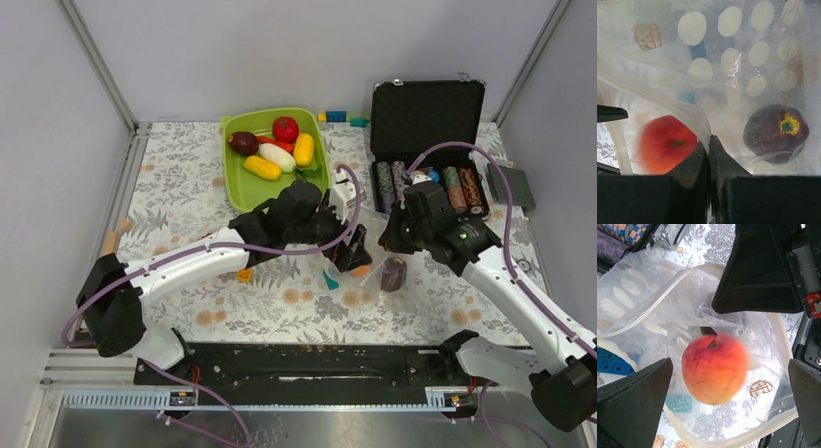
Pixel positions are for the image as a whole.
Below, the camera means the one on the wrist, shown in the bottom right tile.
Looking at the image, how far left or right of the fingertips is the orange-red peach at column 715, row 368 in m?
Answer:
0.012 metres to the left
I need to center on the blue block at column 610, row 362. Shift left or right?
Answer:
Left
